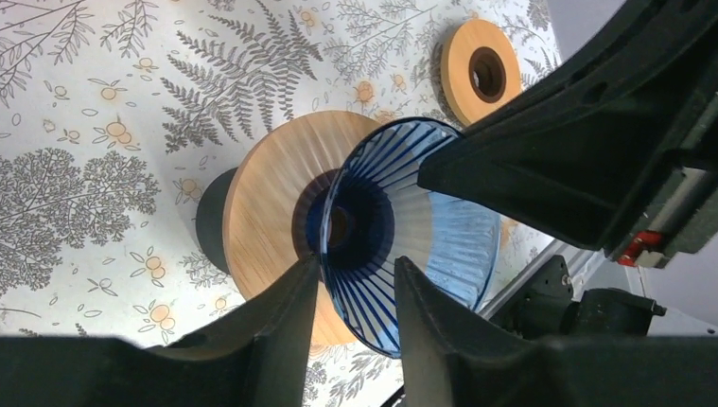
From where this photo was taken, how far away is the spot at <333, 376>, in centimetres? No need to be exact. ~37 cm
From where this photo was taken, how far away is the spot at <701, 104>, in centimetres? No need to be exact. ~12 cm
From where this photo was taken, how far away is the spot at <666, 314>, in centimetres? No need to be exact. ~38 cm
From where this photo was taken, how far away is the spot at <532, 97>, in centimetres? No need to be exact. ~16 cm
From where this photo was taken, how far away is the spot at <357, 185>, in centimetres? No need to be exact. ~20 cm
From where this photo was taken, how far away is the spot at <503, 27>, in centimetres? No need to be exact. ~50 cm
